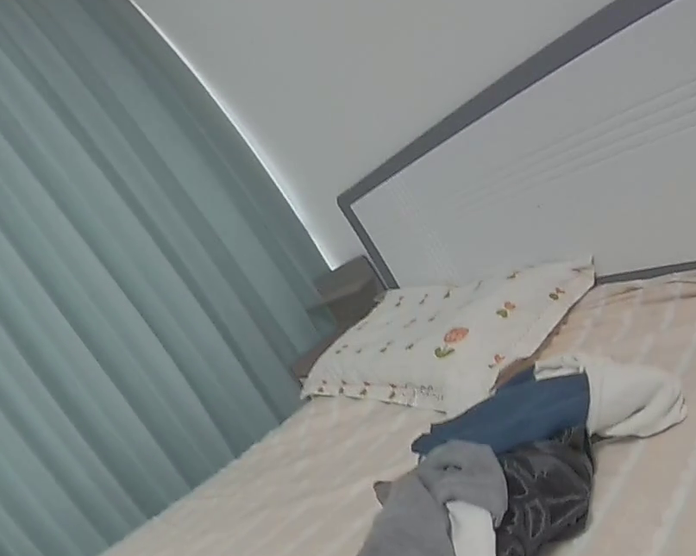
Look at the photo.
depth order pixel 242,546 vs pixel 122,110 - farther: pixel 122,110
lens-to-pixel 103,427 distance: 1.27 metres
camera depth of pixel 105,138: 1.49 metres
